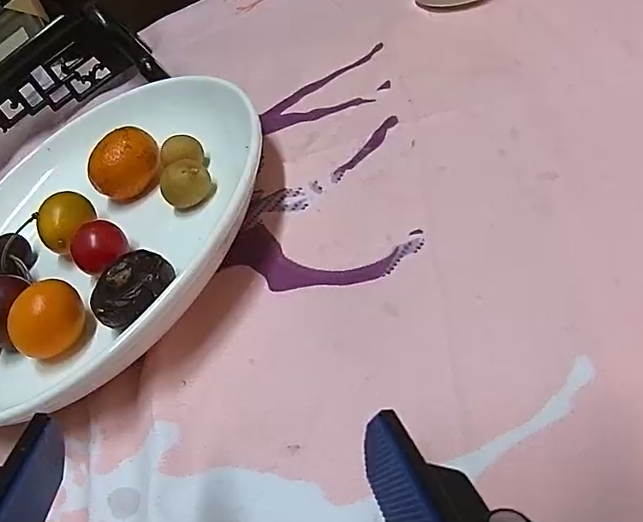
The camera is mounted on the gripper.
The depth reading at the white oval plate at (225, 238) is 20.6 centimeters.
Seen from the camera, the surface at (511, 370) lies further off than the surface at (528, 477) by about 2.4 centimeters.
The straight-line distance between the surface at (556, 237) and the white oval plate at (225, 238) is 12.9 centimeters.
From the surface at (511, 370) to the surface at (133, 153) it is 22.9 centimeters.
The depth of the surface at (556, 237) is 18.4 centimeters.
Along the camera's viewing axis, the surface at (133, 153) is 28.2 centimeters out.
